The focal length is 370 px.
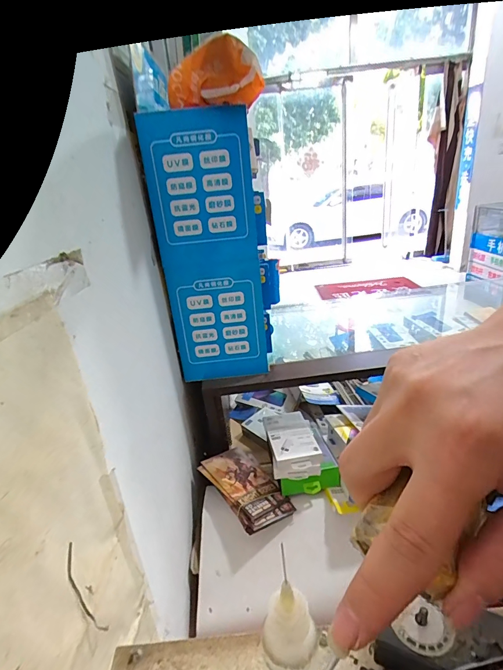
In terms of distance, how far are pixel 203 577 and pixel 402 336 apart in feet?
3.154

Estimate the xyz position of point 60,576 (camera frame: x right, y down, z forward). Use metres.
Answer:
(-0.165, 0.210, 0.317)

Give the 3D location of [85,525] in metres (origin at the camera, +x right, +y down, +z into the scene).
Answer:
(-0.169, 0.193, 0.371)

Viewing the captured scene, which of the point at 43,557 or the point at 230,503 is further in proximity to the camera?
the point at 230,503

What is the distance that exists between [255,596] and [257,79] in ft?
3.136

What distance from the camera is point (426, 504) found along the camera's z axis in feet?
0.440

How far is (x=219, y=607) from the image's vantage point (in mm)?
727

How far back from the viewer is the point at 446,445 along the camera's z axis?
0.440 ft

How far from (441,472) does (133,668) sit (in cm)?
27.9

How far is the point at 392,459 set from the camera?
0.159 metres

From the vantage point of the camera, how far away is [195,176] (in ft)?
2.407

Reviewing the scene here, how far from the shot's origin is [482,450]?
0.128m

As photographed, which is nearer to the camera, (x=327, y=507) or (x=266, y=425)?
(x=327, y=507)

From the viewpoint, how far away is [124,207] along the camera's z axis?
62.6 centimetres

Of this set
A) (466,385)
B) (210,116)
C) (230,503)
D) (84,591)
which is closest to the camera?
(466,385)

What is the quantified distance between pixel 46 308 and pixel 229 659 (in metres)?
0.327

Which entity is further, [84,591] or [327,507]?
[327,507]

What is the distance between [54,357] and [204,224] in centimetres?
50.5

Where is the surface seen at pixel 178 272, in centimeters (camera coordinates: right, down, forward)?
(-16.3, -14.1, 81.9)

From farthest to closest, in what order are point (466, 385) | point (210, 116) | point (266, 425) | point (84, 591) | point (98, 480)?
point (266, 425), point (210, 116), point (98, 480), point (84, 591), point (466, 385)

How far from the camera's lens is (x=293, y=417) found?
963 mm

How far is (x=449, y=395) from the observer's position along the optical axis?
0.474 ft

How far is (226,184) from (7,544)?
669 millimetres
